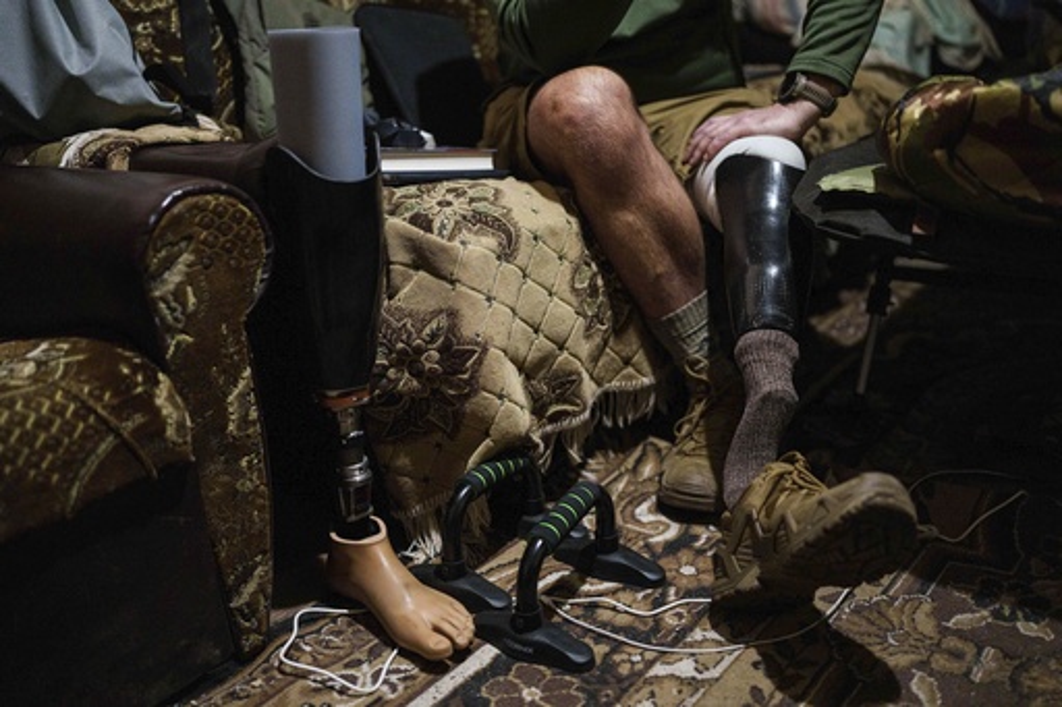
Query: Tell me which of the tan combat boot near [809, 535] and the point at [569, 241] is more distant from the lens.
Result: The point at [569, 241]
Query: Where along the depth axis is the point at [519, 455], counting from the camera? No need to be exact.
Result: About 2.1 meters
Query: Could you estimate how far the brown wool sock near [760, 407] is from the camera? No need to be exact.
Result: About 2.0 meters
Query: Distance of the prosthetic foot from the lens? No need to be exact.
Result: About 1.9 meters
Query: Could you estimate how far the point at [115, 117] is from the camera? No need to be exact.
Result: About 2.1 meters
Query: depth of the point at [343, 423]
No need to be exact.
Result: About 1.9 meters
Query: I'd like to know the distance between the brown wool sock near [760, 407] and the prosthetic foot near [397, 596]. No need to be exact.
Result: About 0.5 meters
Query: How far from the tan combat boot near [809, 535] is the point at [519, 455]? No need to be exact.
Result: About 0.5 meters
